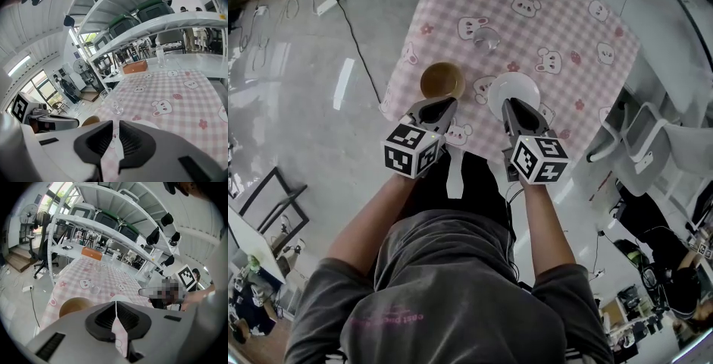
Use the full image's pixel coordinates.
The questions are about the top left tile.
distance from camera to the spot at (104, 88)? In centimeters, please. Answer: Roughly 138.3 cm from the viewpoint.
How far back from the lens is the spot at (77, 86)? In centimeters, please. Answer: Close to 322.2 cm.
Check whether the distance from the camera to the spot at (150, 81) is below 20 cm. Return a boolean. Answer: False
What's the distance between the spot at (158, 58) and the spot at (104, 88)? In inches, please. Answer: Approximately 45.3 in.
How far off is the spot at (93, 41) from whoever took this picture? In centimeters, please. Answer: Around 75.3 cm.
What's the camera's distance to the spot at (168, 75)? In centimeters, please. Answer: Depth: 33.3 cm.
